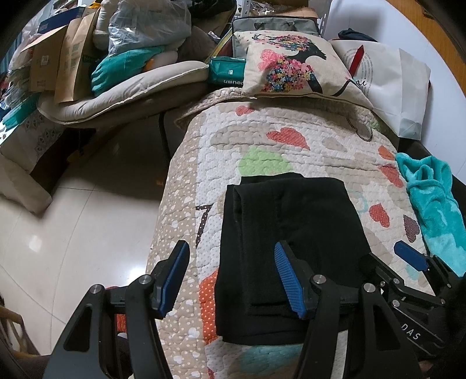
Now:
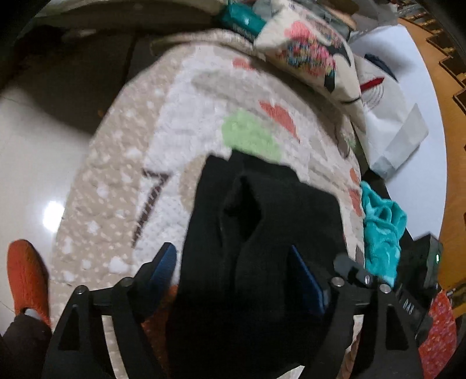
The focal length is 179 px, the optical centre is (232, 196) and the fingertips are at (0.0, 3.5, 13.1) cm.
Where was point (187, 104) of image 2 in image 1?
[212, 160]
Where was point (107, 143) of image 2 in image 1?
[171, 199]
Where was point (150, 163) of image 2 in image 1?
[198, 202]
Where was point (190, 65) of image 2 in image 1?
[206, 130]
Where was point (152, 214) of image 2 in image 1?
[205, 228]
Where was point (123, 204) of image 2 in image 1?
[188, 227]
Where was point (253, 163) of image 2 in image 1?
[257, 180]
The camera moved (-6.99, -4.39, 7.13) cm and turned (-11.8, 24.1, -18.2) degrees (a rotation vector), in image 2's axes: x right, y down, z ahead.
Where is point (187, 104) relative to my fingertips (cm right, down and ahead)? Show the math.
In image 1: (212, 160)
Lens distortion: too large to triangulate
Depth by eye ≈ 17.7 cm
Right of the camera ≈ -5.1 cm
Down from the camera ≈ -10.3 cm
Offset = (right, down, depth) − fingertips = (-5.1, -10.3, 17.7) − (0.0, 3.5, 13.1) = (-5.1, -13.8, 4.6) cm
If I closed now, would that point be between the fingertips? no
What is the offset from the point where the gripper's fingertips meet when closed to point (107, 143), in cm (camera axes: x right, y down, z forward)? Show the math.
In image 1: (171, 199)
Lens distortion: too large to triangulate
Depth by eye ≈ 14.0 cm
Right of the camera ≈ -12.4 cm
Down from the camera ≈ -5.2 cm
Offset = (right, down, depth) − fingertips = (-12.4, -5.2, 14.0) − (0.0, 3.5, 13.1) = (-12.4, -8.7, 0.9) cm
If I closed now, would that point be between the fingertips? no
